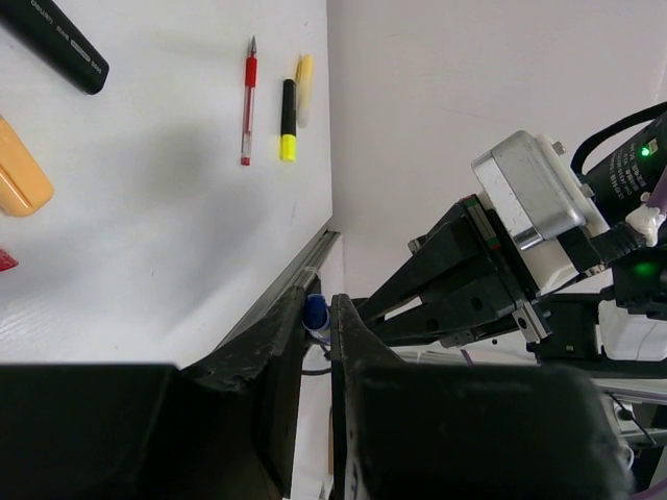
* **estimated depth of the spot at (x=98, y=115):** 24.7 cm
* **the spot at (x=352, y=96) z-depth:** 79.4 cm
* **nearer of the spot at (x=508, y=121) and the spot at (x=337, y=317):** the spot at (x=337, y=317)
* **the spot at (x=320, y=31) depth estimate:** 68.0 cm
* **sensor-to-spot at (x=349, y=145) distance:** 82.9 cm
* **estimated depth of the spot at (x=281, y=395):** 8.8 cm
